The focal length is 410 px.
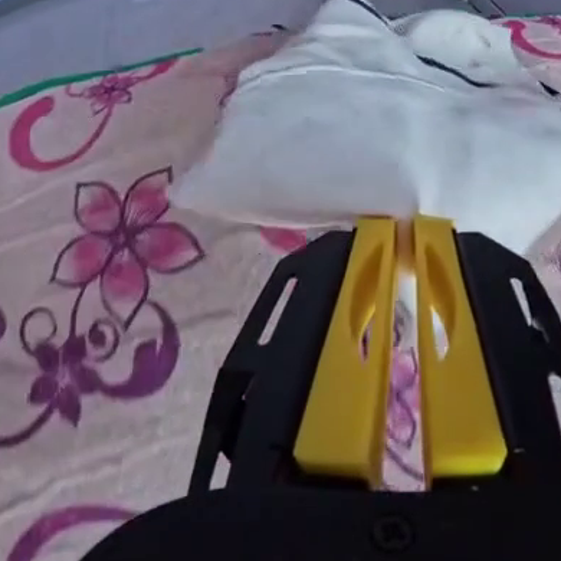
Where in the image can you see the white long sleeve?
(399, 128)

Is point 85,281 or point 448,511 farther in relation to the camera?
point 85,281

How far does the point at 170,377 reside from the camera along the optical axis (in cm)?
28.2

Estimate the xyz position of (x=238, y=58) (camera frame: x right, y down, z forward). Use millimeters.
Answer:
(-55, -224, 387)

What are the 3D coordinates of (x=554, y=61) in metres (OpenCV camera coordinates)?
(0.336, -0.279, 0.382)

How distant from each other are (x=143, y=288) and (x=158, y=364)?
0.188 feet

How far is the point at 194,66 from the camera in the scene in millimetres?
384

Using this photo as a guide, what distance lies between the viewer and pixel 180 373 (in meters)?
0.28

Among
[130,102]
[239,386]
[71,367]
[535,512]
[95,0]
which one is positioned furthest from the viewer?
[95,0]

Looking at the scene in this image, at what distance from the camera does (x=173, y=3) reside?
1.39m

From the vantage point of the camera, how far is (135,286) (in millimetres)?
305

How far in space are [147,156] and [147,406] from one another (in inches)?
8.03

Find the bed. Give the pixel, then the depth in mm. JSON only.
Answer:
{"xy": [66, 325], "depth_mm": 296}

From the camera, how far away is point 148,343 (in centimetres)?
29.1

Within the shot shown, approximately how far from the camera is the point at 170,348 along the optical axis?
28.9 cm

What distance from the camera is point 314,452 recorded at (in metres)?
0.07

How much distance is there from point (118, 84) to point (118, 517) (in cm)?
37.3

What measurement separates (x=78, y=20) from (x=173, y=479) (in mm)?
1806

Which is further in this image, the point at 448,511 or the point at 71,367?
the point at 71,367
